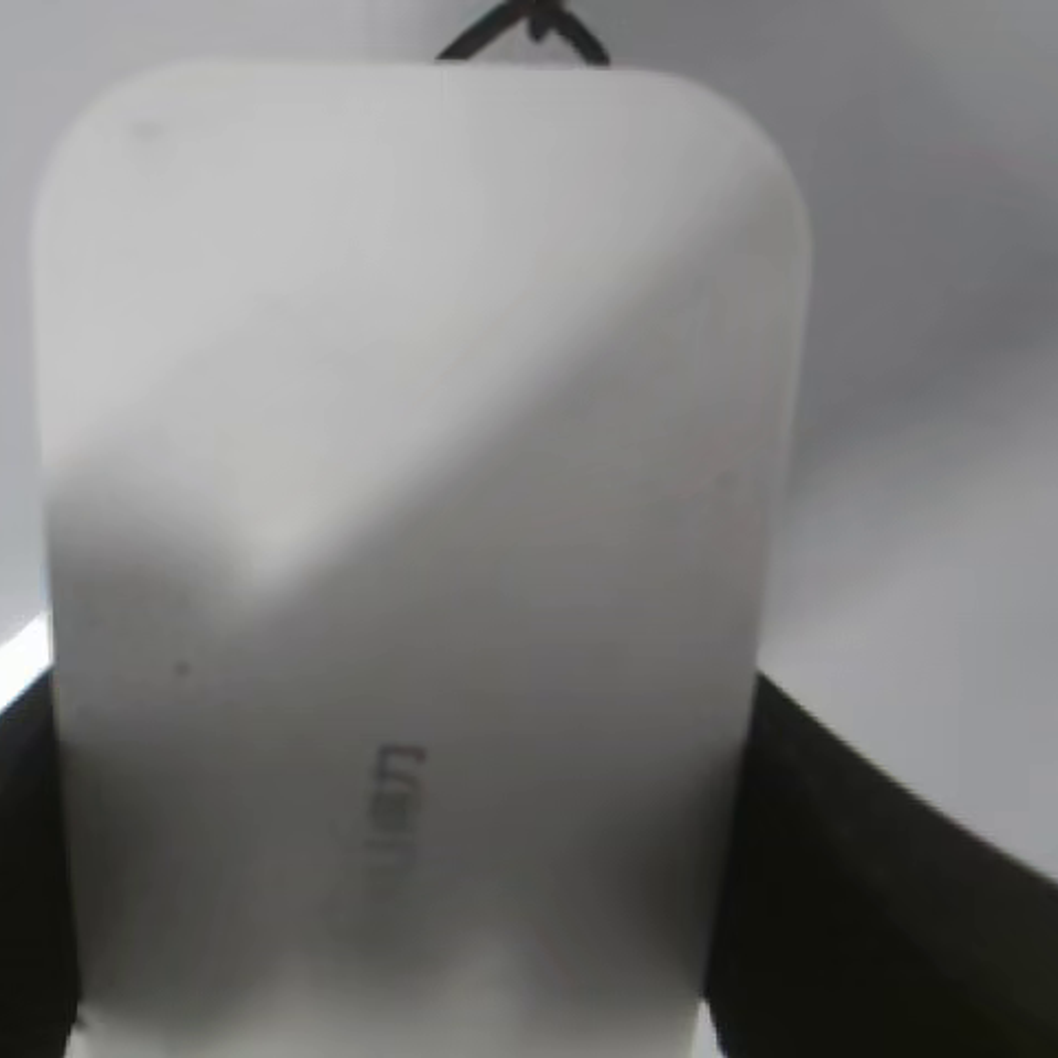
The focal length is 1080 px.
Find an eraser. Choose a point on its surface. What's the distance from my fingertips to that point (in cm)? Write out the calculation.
Where the fingertips would meet: pixel (389, 715), depth ≈ 12.1 cm
Eraser: pixel (417, 532), depth ≈ 8.6 cm
Forward = object depth − fingertip depth = 8.6 − 12.1 = -3.5 cm
Right of the fingertips ≈ 0.3 cm
Down from the fingertips ≈ -2.2 cm
Straight-line distance = √(forward² + right² + down²) = √((-3.5)² + 0.3² + (-2.2)²) = 4.1 cm
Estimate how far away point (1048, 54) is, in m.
0.188
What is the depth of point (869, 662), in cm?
21.5
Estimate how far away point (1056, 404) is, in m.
0.200
